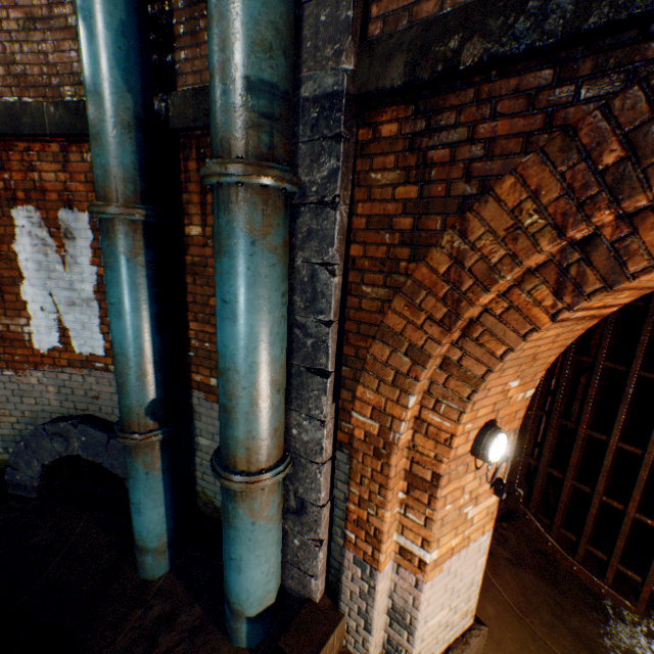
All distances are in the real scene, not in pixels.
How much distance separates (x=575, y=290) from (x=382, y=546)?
7.03ft

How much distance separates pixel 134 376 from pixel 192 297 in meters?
0.88

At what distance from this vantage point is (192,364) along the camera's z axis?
3.39 m

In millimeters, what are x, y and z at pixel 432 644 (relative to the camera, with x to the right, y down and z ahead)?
(888, 2665, 2746)

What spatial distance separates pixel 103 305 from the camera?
11.7ft

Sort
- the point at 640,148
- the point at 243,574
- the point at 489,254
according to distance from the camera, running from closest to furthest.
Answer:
the point at 640,148
the point at 489,254
the point at 243,574

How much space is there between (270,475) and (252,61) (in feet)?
8.84

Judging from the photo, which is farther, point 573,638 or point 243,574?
point 573,638

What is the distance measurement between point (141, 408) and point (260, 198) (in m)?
2.21

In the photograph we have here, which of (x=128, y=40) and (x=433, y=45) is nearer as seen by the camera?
(x=433, y=45)

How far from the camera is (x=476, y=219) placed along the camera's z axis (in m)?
1.65

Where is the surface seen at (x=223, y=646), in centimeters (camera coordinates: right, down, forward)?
(-94, 288, 295)

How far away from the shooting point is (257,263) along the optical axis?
2.11 metres

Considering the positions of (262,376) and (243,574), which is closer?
(262,376)

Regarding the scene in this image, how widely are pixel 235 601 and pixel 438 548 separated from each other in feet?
5.96

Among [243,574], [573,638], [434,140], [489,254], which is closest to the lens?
[489,254]

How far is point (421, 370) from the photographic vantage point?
1996 mm

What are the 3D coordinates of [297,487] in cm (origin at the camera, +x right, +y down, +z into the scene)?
(-25, 136, 276)

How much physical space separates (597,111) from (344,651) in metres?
4.07

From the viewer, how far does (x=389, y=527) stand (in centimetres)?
244

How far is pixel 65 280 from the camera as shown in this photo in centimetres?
359

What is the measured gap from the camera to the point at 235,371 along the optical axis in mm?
2287

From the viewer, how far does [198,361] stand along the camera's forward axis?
11.0ft
